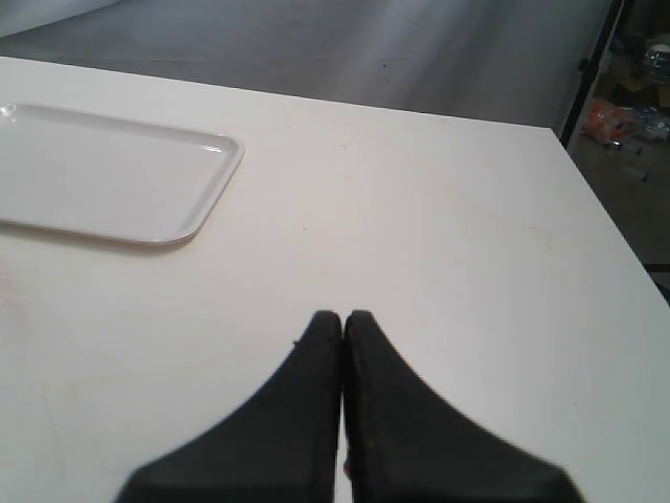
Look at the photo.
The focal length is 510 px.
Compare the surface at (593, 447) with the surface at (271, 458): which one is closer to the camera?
the surface at (271, 458)

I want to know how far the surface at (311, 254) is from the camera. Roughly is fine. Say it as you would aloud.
four hundred forty-eight millimetres

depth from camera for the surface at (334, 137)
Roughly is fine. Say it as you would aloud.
six hundred forty-three millimetres

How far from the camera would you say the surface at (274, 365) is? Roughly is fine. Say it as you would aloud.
three hundred forty-seven millimetres

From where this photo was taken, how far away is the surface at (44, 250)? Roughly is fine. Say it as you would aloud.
four hundred eight millimetres

